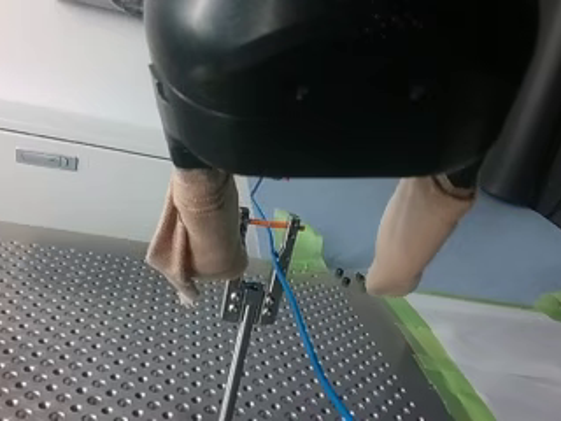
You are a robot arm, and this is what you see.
Prompt: Which of the surface at x=241, y=302 and the surface at x=120, y=48 is the camera farther from? Tell me briefly.
Response: It would be the surface at x=120, y=48.

Prompt: Range to the clip post at x=253, y=306? (in mm) No need to be exact. Tell me briefly.
Response: I'd say 291 millimetres.

Prompt: How far away does the surface at x=134, y=39 sit from the point where this was shot? (in mm) No need to be exact. Tell me briefly.
Response: 1228 millimetres or so.

Prompt: How far do you reckon the surface at x=120, y=48 is from the clip post at x=253, y=306? (in mm) No need to be exact. Tell me briefly.
Response: They're about 1083 millimetres apart.

Prompt: Which sits closer to the camera, the surface at x=456, y=288 or the surface at x=97, y=65, in this frame? Tell me briefly.
Response: The surface at x=456, y=288 is nearer.

Prompt: Depth estimate for the surface at x=113, y=167, please. (in mm) No need to be exact. Tell me briefly.
Response: Maybe 1089 millimetres.

Prompt: Length of the straight line joining the surface at x=456, y=288 and the surface at x=162, y=353? (in mm) No need to be exact. Tell me briefly.
Response: Looks like 490 millimetres.

Prompt: Guess how far the surface at x=162, y=353 is from the lens. (in mm) No need to be exact. Tell me briefly.
Response: Its depth is about 437 millimetres.

